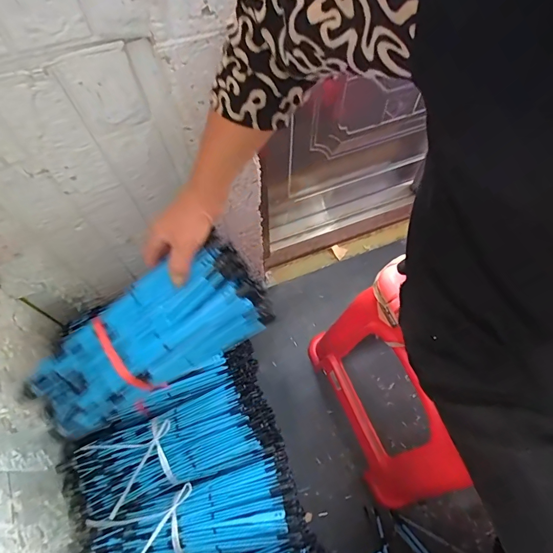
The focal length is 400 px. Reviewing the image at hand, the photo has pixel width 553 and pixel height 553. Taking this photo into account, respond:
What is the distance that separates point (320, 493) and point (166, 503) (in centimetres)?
37.3

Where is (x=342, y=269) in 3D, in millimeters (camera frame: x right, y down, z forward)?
(177, -20, 1065)

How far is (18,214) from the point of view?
0.549m

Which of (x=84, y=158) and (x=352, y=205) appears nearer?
(x=84, y=158)

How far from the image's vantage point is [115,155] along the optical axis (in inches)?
20.88

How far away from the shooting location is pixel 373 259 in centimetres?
107.5

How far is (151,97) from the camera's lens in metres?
0.476

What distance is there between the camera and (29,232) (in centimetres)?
58.5

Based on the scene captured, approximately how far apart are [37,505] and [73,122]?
19.97 inches

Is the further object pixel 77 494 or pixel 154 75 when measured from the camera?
pixel 77 494

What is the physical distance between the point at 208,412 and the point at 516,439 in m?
0.431

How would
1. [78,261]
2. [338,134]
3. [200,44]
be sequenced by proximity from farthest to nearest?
[338,134] → [78,261] → [200,44]

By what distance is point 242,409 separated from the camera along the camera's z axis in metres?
0.610

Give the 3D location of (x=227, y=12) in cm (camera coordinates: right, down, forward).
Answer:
(-4.9, -26.4, 39.4)

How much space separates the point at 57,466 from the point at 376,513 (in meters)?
0.617

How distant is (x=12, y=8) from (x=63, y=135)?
0.143 m

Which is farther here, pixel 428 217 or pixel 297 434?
pixel 297 434

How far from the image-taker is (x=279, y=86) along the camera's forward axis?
354mm

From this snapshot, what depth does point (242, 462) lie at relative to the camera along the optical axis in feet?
2.052

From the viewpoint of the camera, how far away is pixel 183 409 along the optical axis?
0.635m

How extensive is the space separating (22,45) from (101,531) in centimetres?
62.2

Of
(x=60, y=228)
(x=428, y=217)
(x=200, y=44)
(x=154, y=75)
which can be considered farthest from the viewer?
(x=60, y=228)

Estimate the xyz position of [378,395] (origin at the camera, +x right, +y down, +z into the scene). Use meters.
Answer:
(0.240, 0.280, 0.928)
